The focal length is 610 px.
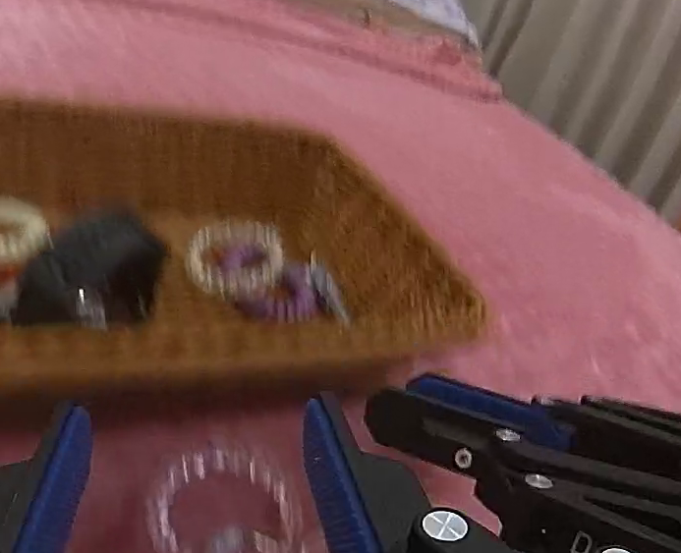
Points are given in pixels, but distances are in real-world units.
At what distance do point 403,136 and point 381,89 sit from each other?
0.253m

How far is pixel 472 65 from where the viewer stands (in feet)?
5.168

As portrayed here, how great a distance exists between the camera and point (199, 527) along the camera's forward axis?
0.198 meters

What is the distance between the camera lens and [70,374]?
0.159m

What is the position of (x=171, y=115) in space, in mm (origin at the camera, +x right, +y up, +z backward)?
(-93, 92, -324)

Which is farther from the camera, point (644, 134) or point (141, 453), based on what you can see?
point (644, 134)

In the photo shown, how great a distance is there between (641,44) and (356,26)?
107.3 centimetres

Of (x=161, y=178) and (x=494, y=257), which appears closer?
(x=161, y=178)

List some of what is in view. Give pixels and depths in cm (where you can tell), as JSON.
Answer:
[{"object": "wicker basket", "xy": [141, 355], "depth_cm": 17.6}, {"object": "clear bead bracelet", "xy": [234, 538]}]

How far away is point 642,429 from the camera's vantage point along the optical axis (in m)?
0.176

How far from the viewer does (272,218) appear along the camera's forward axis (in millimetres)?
384

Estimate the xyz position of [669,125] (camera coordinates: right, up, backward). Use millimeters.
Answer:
(1069, 454, -1675)

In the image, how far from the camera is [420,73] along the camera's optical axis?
126.5cm

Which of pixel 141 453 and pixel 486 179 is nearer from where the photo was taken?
pixel 141 453

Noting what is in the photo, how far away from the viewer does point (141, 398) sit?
0.223 metres

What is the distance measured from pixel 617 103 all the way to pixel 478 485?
6.612 feet

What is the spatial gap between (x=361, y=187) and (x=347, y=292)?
0.210ft

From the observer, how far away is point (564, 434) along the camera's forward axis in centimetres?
17.7
